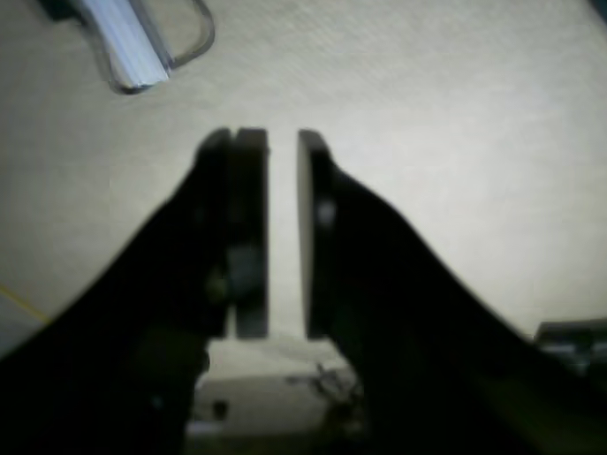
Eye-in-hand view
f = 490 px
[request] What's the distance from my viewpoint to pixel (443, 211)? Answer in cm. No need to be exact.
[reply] 102cm.
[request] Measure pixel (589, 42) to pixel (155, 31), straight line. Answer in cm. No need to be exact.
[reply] 69cm.
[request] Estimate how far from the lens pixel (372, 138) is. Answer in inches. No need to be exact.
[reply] 35in.
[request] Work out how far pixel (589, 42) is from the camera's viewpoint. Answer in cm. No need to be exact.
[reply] 76cm.
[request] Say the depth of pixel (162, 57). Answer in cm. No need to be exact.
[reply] 75cm.
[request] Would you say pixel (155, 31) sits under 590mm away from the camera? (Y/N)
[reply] N.
